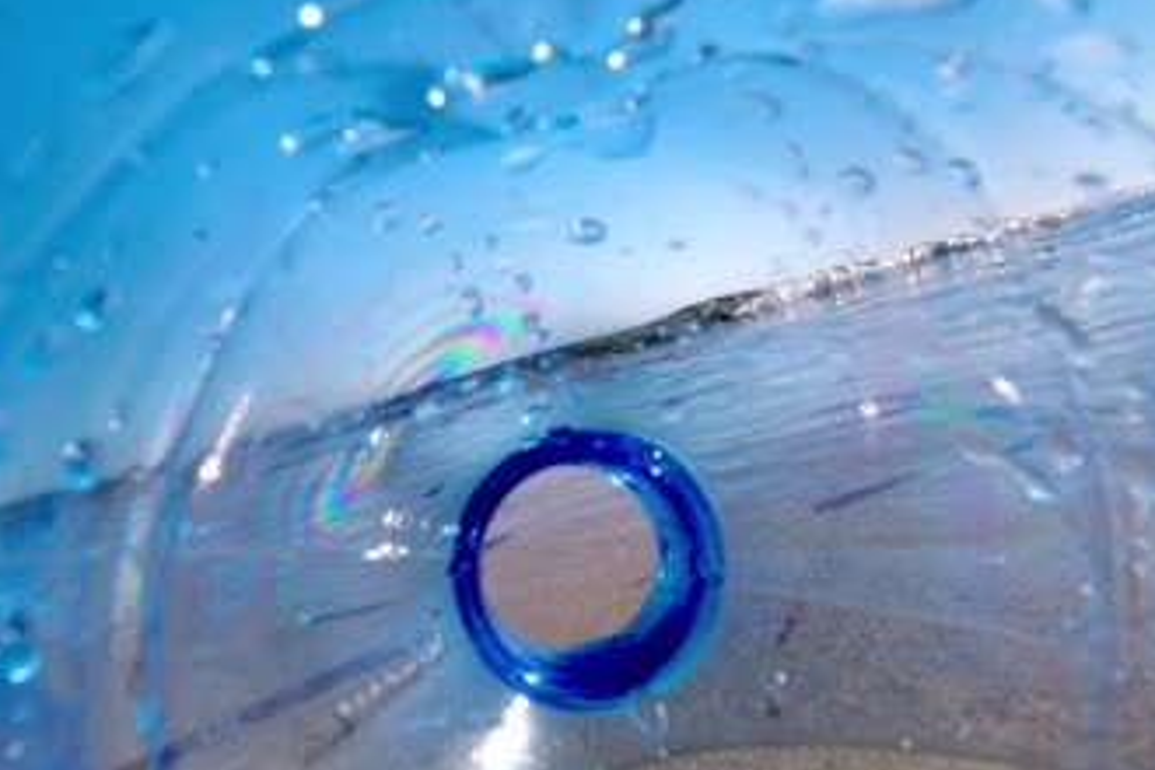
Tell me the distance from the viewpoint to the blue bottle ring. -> 209 millimetres
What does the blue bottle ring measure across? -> 30 millimetres
